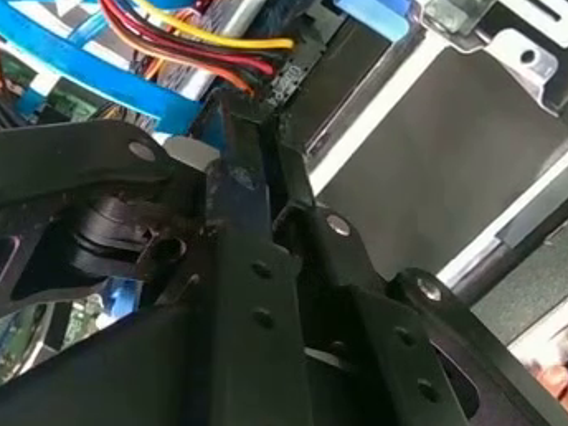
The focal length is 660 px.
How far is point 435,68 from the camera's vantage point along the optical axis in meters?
0.269

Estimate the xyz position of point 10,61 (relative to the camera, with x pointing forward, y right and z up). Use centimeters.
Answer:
(25.0, -10.9, 6.1)

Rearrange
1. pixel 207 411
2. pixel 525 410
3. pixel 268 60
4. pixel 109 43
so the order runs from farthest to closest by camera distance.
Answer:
1. pixel 109 43
2. pixel 268 60
3. pixel 525 410
4. pixel 207 411

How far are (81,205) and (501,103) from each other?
15.5 centimetres

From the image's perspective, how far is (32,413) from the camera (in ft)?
0.207

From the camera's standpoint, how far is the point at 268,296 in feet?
0.285

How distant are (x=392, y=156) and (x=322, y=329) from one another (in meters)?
0.169

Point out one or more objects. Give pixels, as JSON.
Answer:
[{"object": "blue cable", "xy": [66, 45]}]

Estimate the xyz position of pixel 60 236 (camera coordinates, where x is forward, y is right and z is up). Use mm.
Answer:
(103, -36, -4)

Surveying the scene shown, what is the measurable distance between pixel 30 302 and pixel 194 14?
130 mm

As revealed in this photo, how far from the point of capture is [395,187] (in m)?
0.253

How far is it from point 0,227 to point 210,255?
0.029m

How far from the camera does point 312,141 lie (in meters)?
0.166

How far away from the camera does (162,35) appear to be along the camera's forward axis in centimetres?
14.8

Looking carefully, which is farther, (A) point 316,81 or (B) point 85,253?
(A) point 316,81

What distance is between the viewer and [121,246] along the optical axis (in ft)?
0.354

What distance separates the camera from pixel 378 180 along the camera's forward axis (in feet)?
0.884

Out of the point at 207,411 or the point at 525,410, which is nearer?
the point at 207,411
